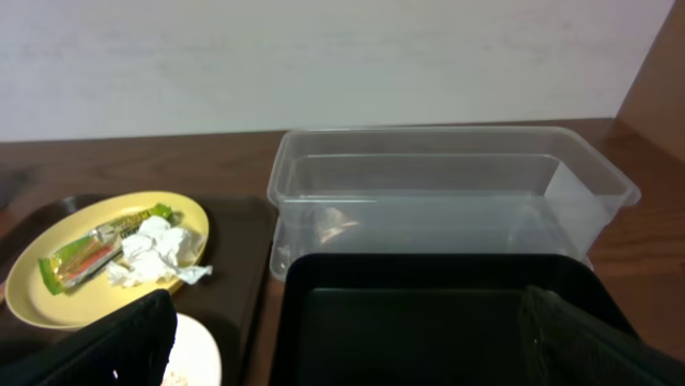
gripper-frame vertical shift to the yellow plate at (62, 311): down: 0.160 metres
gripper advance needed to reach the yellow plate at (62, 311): 0.168 metres
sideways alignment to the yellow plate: left: 0.256 metres
